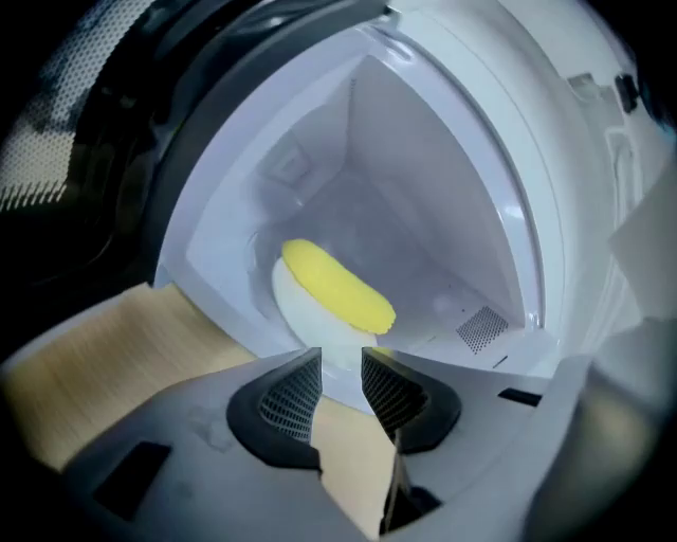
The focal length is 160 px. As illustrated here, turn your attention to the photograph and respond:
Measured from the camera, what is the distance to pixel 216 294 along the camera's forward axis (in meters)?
0.10
